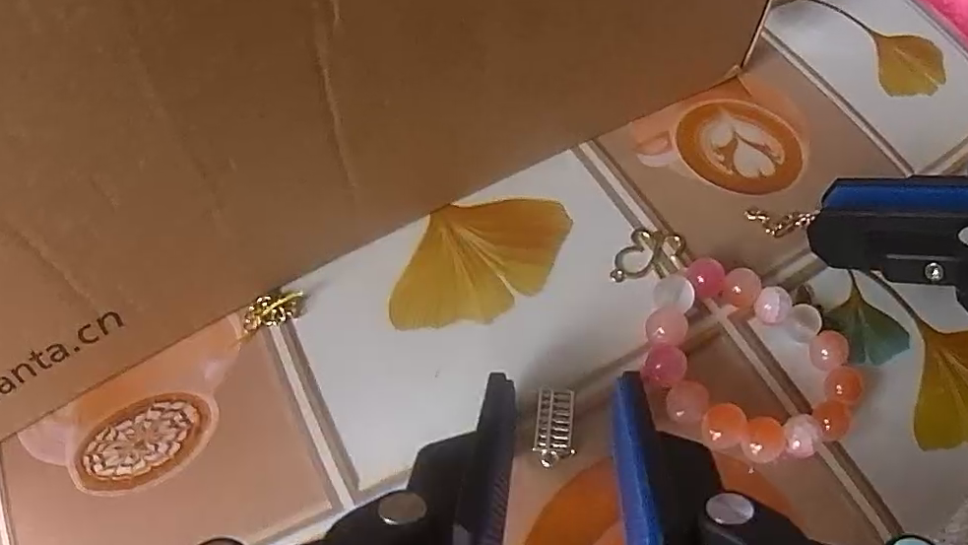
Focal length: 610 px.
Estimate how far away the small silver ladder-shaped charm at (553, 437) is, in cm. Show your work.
Actual size ≈ 1.7 cm
Endpoints: (553, 390), (553, 466)
Size in pixels = 466 − 390 = 76 px
Distance = focal length × actual size ÷ size in pixels = 610 × 1.7 ÷ 76 = 13.6 cm
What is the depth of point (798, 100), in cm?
19.5
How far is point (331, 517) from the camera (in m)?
0.111
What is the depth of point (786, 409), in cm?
13.2
